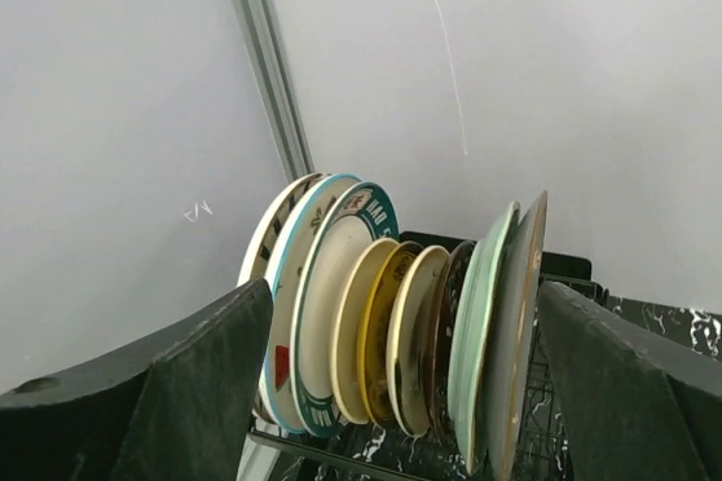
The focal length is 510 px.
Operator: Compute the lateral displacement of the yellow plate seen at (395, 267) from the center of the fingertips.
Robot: Left by 15 mm.
